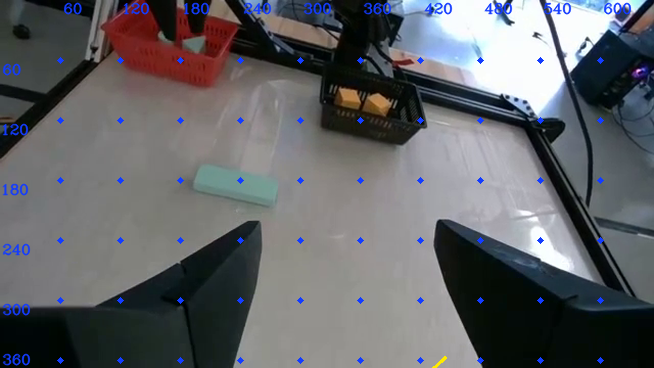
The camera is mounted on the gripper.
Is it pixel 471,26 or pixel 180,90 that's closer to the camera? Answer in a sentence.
It's pixel 180,90.
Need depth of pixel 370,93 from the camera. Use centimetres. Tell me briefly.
Depth: 53.4 cm.
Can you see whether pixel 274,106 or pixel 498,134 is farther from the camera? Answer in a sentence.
Pixel 498,134 lies farther out.
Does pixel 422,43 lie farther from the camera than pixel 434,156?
yep
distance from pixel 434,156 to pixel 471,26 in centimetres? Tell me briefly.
Just about 350.6 cm.
